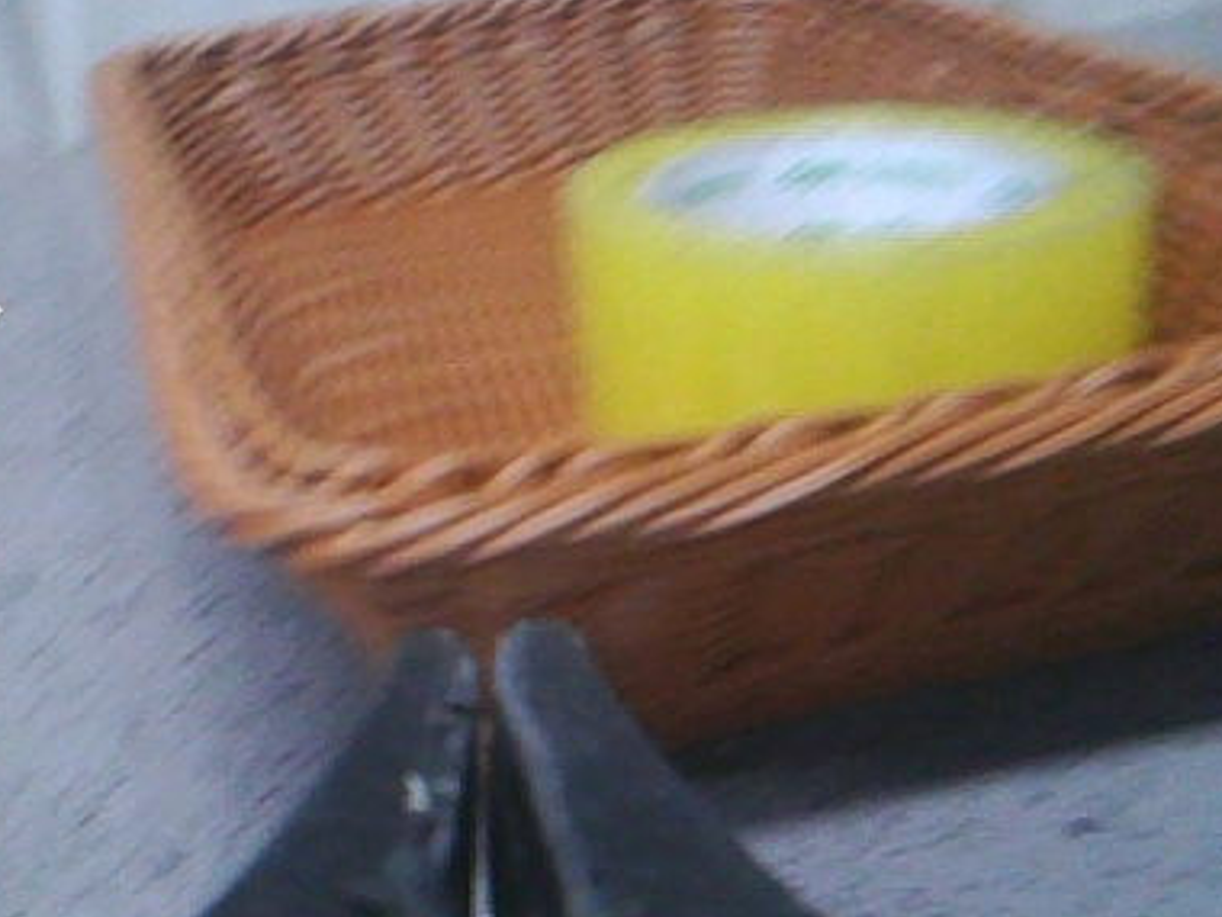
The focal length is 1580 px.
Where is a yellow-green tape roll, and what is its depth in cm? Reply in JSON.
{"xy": [850, 255], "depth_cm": 26.5}
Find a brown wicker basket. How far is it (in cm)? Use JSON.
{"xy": [345, 181], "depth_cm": 48.6}
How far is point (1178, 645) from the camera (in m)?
0.265
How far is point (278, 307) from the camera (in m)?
0.410
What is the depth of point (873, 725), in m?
0.251
